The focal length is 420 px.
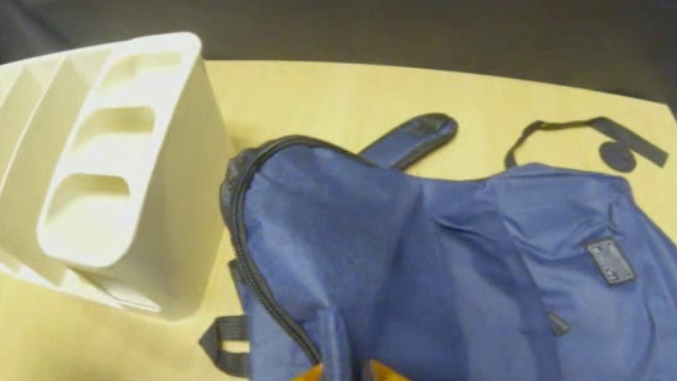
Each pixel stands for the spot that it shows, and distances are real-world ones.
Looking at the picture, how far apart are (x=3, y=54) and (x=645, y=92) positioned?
1363mm

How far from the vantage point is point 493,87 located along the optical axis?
575 millimetres

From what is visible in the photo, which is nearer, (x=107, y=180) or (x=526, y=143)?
(x=107, y=180)

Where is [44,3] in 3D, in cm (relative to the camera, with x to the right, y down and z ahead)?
(-59.0, -44.6, 61.5)

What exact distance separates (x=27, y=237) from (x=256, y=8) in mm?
481

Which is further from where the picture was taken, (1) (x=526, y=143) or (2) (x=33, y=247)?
(1) (x=526, y=143)

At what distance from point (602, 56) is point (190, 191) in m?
0.567

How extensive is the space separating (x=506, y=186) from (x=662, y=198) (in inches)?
10.11

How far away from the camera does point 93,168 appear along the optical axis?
339 millimetres

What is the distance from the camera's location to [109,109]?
1.187ft

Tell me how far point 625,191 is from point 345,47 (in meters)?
0.458

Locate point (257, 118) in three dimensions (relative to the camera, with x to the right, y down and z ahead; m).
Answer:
(-0.114, -0.118, 0.585)

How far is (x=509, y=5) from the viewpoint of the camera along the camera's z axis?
18.38 inches

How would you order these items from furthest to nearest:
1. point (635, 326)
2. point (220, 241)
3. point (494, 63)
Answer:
1. point (494, 63)
2. point (220, 241)
3. point (635, 326)

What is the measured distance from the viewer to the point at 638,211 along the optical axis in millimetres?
338

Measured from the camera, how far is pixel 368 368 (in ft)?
0.431

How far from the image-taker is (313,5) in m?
0.559

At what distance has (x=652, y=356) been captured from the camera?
0.826 ft

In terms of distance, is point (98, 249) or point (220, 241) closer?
point (98, 249)

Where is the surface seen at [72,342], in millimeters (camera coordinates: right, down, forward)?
(-315, 194, 391)

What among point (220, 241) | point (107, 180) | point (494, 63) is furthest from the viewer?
point (494, 63)

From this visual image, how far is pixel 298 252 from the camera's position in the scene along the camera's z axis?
155mm

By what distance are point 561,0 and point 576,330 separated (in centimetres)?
43.6
